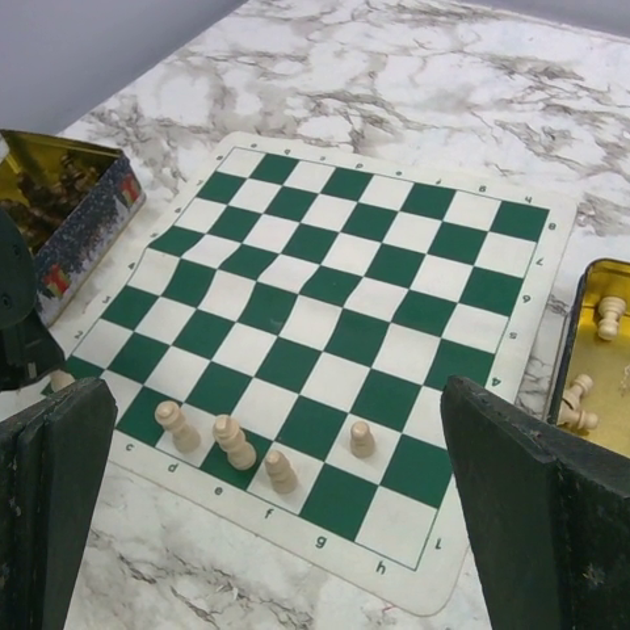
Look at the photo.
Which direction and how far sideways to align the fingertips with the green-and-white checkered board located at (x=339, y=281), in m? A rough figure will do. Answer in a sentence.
Centering the tool tip on the green-and-white checkered board located at (x=339, y=281) calls for a sideways translation of 0.04 meters to the right.

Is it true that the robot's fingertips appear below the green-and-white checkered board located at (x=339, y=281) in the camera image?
Yes.

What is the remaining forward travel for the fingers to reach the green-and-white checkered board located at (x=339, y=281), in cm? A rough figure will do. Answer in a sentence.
Looking down the gripper's axis, the fingertips are behind the green-and-white checkered board located at (x=339, y=281) by 22 centimeters.

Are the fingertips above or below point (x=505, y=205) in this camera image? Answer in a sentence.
In the camera image, the fingertips are below point (x=505, y=205).

